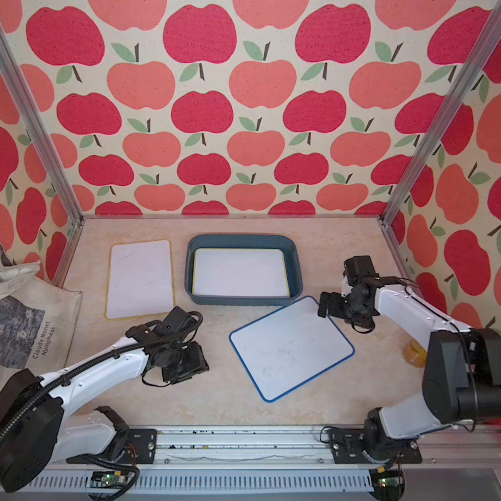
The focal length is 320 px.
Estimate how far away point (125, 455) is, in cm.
73.9
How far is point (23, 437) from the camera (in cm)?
41.6
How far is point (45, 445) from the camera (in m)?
0.421
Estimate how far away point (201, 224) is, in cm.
121.1
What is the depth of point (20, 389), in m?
0.436
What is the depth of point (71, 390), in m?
0.459
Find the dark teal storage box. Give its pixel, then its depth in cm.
(232, 270), 105.1 cm
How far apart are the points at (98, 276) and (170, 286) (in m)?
0.246
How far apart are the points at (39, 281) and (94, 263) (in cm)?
20.0
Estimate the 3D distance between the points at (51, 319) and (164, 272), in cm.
35.5
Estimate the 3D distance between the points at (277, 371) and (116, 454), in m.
0.431
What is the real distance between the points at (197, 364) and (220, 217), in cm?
65.1
